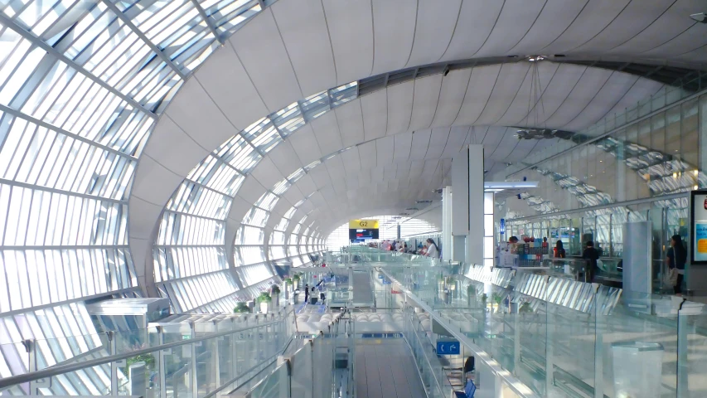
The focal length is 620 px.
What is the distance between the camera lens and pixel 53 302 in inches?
750

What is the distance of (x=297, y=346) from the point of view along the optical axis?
9.66 m

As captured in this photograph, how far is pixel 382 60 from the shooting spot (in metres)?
24.3

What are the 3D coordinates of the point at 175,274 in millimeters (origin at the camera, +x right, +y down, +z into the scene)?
(-9428, 3968, 32969)

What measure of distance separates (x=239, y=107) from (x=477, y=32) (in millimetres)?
9794

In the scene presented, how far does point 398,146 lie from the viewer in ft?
163

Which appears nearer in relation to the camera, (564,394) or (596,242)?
(564,394)

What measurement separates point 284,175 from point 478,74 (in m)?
15.8

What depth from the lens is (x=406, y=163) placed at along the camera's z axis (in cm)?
6050

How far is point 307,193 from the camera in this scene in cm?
6188

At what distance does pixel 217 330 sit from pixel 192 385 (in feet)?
11.2

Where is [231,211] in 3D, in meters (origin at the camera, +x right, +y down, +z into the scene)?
(-8.27, 0.82, 42.31)

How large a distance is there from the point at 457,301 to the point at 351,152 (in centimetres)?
3772

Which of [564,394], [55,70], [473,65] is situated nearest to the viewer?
[564,394]

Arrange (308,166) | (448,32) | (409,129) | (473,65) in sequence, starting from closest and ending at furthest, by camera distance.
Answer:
1. (448,32)
2. (473,65)
3. (409,129)
4. (308,166)

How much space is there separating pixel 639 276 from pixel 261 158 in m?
26.1

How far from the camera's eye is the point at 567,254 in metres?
30.3

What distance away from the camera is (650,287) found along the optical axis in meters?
16.2

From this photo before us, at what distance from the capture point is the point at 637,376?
4.18 metres

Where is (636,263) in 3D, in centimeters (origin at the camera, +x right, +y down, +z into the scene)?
(750, 170, 1648)

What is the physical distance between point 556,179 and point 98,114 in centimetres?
2316

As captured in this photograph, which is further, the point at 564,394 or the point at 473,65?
the point at 473,65

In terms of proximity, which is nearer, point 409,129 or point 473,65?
point 473,65
